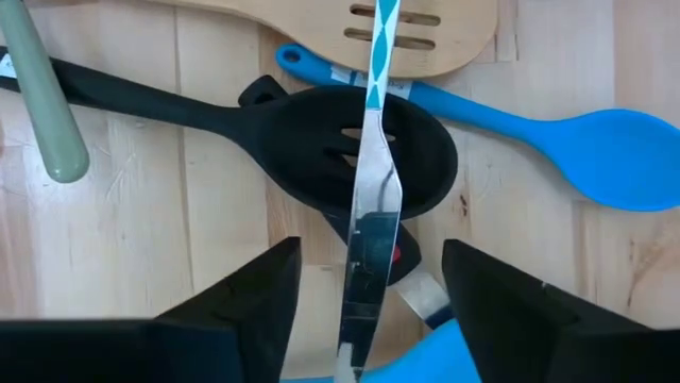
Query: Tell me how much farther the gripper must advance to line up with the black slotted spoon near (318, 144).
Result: 5.4 cm
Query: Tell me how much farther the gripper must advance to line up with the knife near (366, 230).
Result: 1.7 cm
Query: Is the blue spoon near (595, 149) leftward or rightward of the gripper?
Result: right
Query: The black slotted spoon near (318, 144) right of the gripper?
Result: no
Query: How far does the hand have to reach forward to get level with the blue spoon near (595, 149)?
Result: 5.8 cm
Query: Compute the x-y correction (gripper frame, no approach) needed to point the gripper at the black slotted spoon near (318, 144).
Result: left by 2.1 cm, up by 2.2 cm
